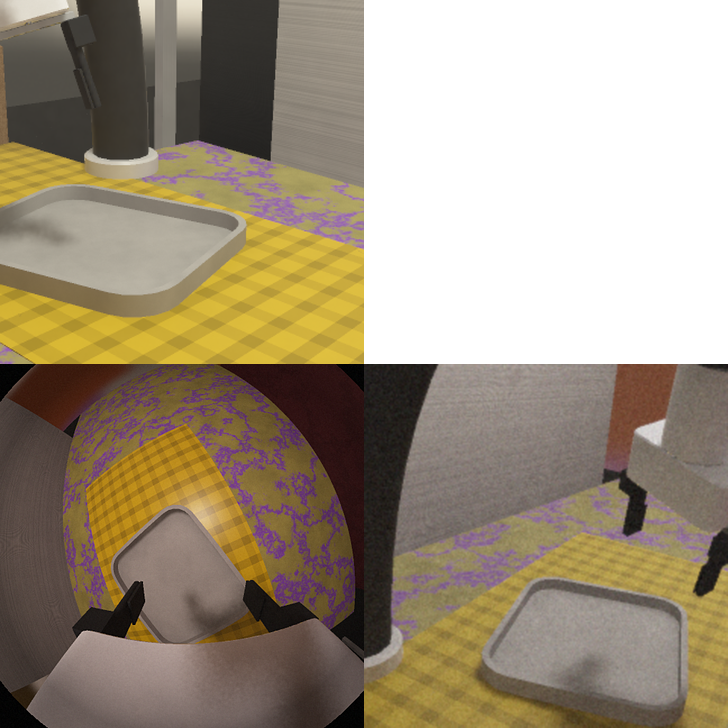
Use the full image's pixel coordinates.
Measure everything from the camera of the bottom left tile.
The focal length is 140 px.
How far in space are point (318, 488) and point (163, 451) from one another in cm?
33.6

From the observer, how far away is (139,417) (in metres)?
0.293

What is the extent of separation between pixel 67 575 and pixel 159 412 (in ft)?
2.233

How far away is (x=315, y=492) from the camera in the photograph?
7.14 inches

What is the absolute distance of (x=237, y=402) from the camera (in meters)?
0.219

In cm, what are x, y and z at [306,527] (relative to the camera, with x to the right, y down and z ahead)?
(22.3, -3.1, 19.0)

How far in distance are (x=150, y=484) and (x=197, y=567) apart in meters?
0.185

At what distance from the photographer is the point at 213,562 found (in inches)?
9.12

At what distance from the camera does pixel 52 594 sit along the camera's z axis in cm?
37.2

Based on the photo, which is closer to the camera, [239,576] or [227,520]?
[239,576]

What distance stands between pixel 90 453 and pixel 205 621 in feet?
1.850

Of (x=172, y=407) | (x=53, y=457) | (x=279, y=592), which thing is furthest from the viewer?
(x=53, y=457)

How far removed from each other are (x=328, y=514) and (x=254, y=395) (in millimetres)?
373

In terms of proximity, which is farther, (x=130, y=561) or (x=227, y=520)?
(x=130, y=561)

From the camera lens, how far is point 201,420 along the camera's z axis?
0.244 m

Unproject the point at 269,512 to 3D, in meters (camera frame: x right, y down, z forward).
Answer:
(0.149, -0.057, 0.211)

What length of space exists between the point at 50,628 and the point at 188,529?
58.9 centimetres

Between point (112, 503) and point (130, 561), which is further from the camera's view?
point (112, 503)

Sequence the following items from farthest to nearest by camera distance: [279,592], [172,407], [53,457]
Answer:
[53,457] → [172,407] → [279,592]

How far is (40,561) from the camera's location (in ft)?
1.177

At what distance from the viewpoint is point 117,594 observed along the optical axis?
28.6 cm

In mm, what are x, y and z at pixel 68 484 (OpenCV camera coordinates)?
(-395, -208, 362)

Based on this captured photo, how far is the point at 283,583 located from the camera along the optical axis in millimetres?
201
